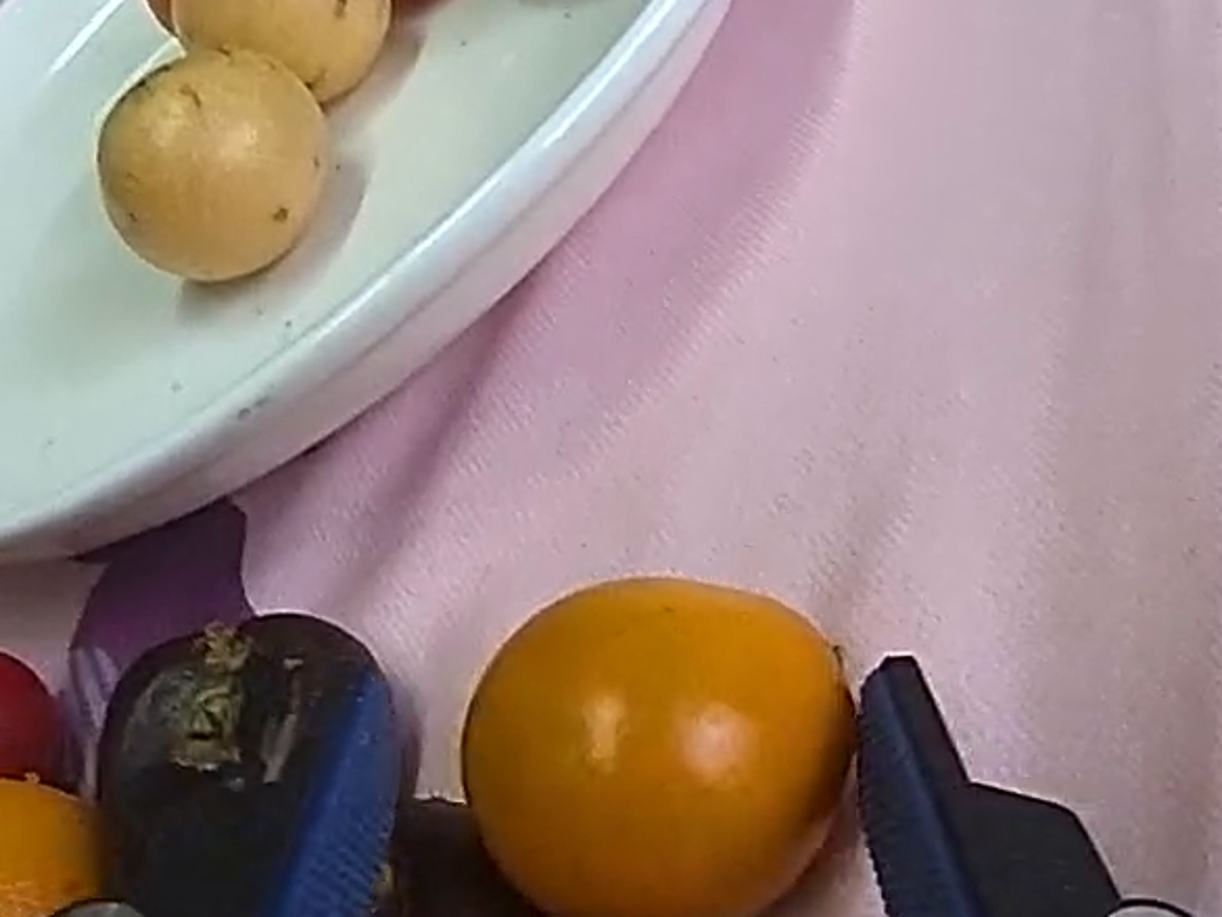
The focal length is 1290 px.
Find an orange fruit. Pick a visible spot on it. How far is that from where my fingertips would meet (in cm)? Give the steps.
Where the fingertips would meet: at (639, 726), depth ≈ 12.9 cm
Orange fruit: at (650, 738), depth ≈ 11.1 cm
Ahead = object depth - fingertip depth = 11.1 - 12.9 = -1.8 cm
Right of the fingertips ≈ 0.1 cm
Down from the fingertips ≈ -0.4 cm
Total distance = √(ahead² + right² + down²) = √((-1.8)² + 0.1² + (-0.4)²) = 1.8 cm
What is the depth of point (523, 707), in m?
0.12
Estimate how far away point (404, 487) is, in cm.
18.9
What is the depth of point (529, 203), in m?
0.16
